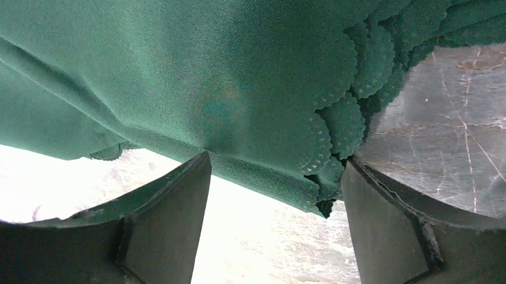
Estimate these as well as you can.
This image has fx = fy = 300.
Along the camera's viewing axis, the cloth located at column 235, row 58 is 12 cm out.
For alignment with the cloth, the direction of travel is left.
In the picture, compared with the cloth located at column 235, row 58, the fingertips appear lower.
